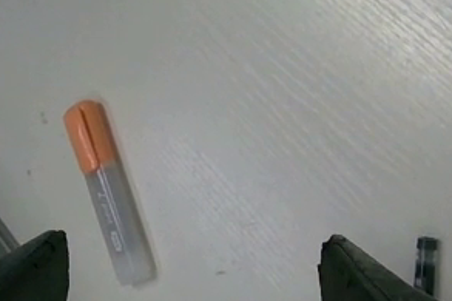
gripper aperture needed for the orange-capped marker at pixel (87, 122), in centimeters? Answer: About 2.4cm.
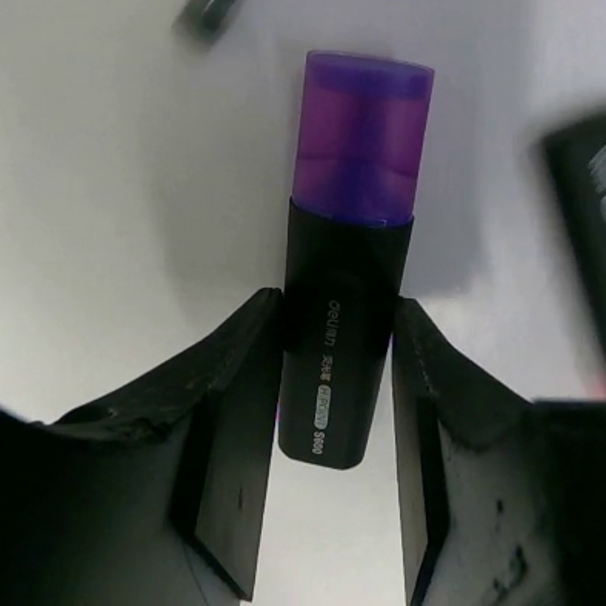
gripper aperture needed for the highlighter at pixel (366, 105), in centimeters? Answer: About 2.6cm.
